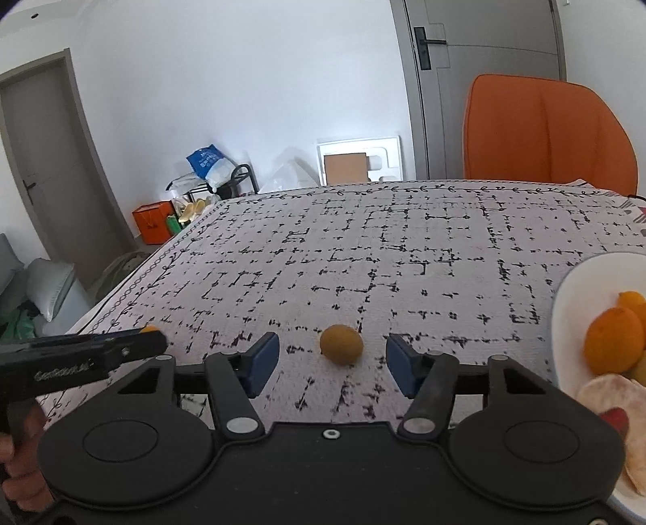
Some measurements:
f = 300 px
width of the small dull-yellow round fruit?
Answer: 2.9 cm
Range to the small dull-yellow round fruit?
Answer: 18.2 cm
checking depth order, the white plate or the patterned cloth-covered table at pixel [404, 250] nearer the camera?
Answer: The white plate
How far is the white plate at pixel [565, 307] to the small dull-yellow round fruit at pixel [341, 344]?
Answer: 14.3 cm
